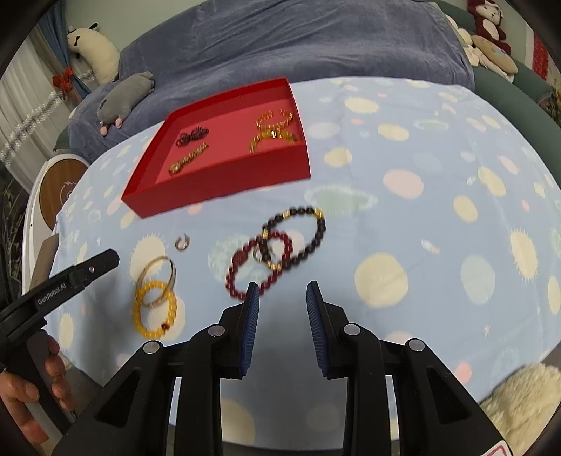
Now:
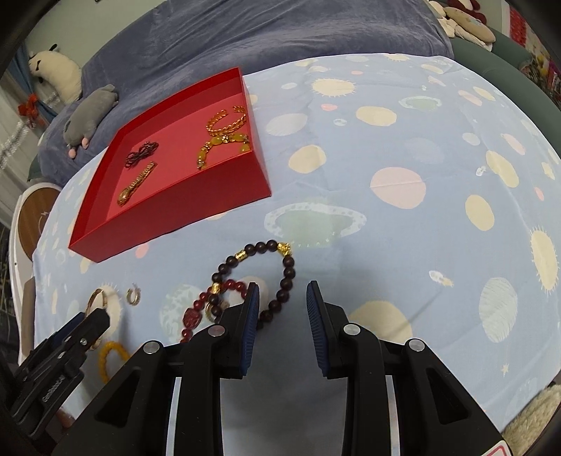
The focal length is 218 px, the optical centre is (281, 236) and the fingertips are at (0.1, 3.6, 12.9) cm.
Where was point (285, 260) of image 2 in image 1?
[318, 221]
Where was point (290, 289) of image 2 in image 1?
[322, 238]
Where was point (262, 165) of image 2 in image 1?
[306, 155]
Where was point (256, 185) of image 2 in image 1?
[300, 169]
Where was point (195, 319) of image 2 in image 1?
[243, 259]
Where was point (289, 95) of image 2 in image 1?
[325, 107]
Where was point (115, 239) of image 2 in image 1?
[164, 200]
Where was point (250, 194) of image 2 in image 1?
[294, 175]
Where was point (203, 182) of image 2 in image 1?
[255, 163]
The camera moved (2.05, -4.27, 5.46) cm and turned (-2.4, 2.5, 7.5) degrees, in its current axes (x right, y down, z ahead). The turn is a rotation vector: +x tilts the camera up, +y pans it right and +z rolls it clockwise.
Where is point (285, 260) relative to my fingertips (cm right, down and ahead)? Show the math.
Match in image 1: (318, 221)
Lens distortion: small
Without the rotation = (318, 221) rotated by (2.4, -2.5, -7.5) degrees = (306, 208)
Disparity in y = 208 - 260 = -52 px
Pixels from centre = 208 - 236 = -28 px
Depth = (focal length · move down - pixels from centre · move ahead) / disparity = (218 · (-4.27) - (-28) · 5.46) / (-52) = (-930.86 - (-152.88)) / (-52) = -777.98 / (-52) = 15.0 cm
Right of the camera = (x - centre x) · depth / focal length = (285 - 281) · 15.0 / 218 = 0.3 cm
Down from the camera = (y - centre y) · depth / focal length = (260 - 236) · 15.0 / 218 = 1.7 cm
Offset = (right, down, depth) - fingertips = (0.3, 1.7, 15.0) - (0.1, 3.6, 12.9) = (0.2, -1.9, 2.1) cm
Would the fingertips close on that exact spot? no
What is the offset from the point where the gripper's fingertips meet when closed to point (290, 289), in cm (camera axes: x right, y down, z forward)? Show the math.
Match in image 1: (322, 238)
Lens distortion: small
Without the rotation = (322, 238) rotated by (2.4, -2.5, -7.5) degrees = (312, 224)
Disparity in y = 224 - 289 = -65 px
Pixels from centre = 224 - 236 = -12 px
Depth = (focal length · move down - pixels from centre · move ahead) / disparity = (218 · (-4.27) - (-12) · 5.46) / (-65) = (-930.86 - (-65.52)) / (-65) = -865.34 / (-65) = 13.3 cm
Right of the camera = (x - centre x) · depth / focal length = (290 - 281) · 13.3 / 218 = 0.5 cm
Down from the camera = (y - centre y) · depth / focal length = (289 - 236) · 13.3 / 218 = 3.2 cm
Offset = (right, down, depth) - fingertips = (0.5, 3.2, 13.3) - (0.1, 3.6, 12.9) = (0.4, -0.4, 0.4) cm
Would the fingertips close on that exact spot? yes
